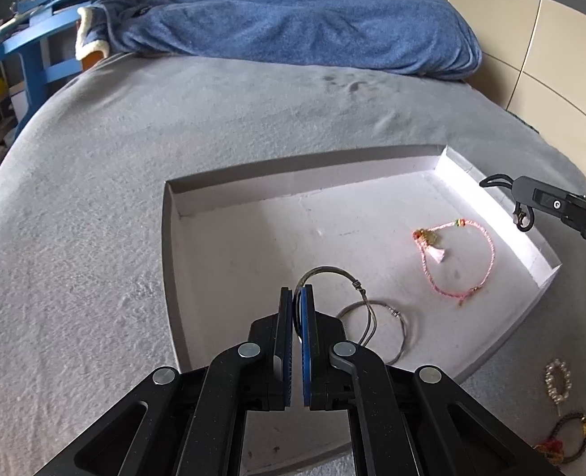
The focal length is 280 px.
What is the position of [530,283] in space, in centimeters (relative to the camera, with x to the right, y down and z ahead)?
(22.4, 4.6, 18.6)

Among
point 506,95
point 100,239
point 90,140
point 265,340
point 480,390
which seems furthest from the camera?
point 506,95

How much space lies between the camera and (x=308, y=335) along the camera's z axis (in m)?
0.085

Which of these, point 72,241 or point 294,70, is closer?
point 72,241

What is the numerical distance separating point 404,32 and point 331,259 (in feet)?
2.930

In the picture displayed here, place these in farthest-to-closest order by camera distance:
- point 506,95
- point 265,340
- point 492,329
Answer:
point 506,95
point 492,329
point 265,340

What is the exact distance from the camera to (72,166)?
23.8 cm

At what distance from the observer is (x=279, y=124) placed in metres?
0.336

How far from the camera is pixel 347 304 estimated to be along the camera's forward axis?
0.168 m

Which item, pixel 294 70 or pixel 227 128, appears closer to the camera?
pixel 227 128

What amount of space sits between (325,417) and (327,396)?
0.078 metres

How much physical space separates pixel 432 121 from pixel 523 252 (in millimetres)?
330

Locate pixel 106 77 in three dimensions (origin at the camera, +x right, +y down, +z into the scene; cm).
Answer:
(-41.3, -34.7, 42.6)

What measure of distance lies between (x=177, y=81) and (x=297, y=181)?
1.367 feet

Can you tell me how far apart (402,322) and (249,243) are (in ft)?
0.384

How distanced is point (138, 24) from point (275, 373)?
2.996 ft

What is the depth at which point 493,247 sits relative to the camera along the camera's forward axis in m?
0.214

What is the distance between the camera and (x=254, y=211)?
0.217m

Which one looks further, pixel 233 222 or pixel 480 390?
pixel 233 222

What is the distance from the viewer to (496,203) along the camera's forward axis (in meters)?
0.225

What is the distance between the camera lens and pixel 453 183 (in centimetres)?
26.9

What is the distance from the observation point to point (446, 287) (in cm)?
18.1

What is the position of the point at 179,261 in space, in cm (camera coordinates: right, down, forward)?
(-7.3, 1.5, 16.6)
